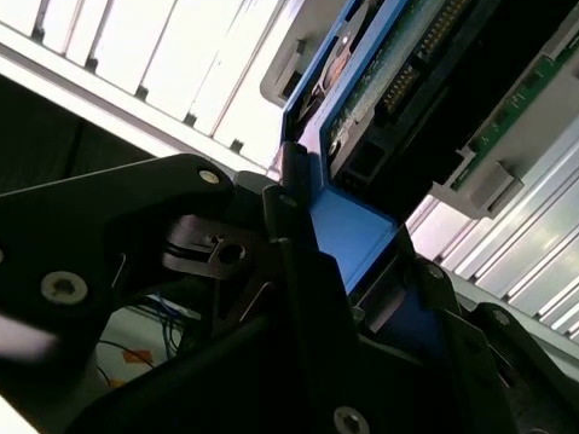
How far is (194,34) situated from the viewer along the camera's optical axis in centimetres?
33.6

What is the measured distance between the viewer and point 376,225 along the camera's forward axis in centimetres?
13.4

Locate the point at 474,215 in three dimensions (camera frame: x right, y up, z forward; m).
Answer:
(0.148, 0.001, 0.381)

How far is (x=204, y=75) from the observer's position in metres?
0.350

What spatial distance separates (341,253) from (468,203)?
0.268 m

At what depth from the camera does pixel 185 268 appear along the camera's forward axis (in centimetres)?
10.9

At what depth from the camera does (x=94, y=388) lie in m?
0.071

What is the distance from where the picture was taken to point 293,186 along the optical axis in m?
0.134

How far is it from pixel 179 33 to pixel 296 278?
29.5 cm

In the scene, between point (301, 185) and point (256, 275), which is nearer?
point (256, 275)

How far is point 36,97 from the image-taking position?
3.967 ft

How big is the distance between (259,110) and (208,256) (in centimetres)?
26.4

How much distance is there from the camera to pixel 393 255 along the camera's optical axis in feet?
0.452

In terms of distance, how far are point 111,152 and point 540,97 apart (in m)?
1.138

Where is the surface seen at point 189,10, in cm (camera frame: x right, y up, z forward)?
(-6.8, 14.1, 32.9)

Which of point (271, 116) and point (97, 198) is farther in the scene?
point (271, 116)

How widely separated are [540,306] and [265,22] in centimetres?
34.4

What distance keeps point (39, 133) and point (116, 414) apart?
1371 mm

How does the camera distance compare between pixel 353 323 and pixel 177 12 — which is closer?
pixel 353 323

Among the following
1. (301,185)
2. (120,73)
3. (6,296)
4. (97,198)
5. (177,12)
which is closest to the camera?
(6,296)

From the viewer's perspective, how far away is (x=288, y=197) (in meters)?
0.122

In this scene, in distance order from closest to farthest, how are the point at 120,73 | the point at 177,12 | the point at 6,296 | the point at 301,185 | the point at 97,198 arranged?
1. the point at 6,296
2. the point at 97,198
3. the point at 301,185
4. the point at 177,12
5. the point at 120,73

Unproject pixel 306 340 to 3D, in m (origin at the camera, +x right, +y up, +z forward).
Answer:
(0.003, -0.020, 0.076)
